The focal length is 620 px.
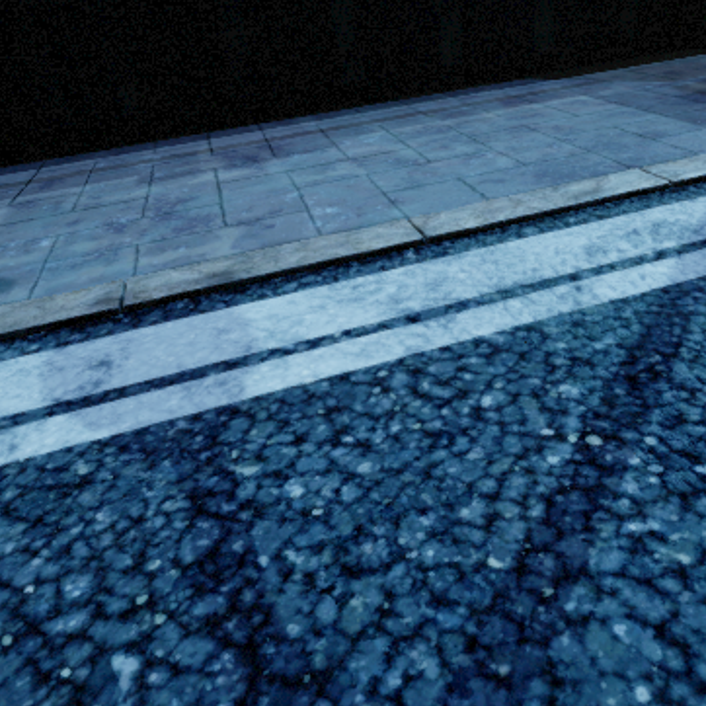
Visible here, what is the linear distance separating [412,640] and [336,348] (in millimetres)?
1060

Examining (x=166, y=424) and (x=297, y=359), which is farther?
(x=297, y=359)

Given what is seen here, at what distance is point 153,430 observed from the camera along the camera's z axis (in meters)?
1.81

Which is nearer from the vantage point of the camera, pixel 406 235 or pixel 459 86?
pixel 406 235

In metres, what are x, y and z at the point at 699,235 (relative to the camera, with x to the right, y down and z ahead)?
(1.37, -0.47, 2.31)

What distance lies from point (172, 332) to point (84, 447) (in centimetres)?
64

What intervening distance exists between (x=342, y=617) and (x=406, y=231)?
1.88 meters

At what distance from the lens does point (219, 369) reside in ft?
6.67

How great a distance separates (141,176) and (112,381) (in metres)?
2.68

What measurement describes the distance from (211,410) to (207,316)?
68 centimetres

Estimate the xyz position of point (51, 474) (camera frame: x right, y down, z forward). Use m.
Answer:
(-0.76, 0.31, 1.72)

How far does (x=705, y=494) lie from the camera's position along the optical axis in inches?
49.7

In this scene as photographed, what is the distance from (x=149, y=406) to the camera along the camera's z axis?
192 cm

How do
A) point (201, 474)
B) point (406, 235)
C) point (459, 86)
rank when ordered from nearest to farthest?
point (201, 474) < point (406, 235) < point (459, 86)

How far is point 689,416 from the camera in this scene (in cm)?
147

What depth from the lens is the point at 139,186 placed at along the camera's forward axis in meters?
4.13

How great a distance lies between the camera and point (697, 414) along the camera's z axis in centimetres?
147

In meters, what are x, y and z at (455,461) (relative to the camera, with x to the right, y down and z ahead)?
(0.25, 0.26, 1.49)

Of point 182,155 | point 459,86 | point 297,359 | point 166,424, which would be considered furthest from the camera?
point 459,86

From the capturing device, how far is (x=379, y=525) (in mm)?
1363

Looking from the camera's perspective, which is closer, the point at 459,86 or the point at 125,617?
the point at 125,617

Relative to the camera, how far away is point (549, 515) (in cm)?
130

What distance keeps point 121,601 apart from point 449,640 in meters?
0.66
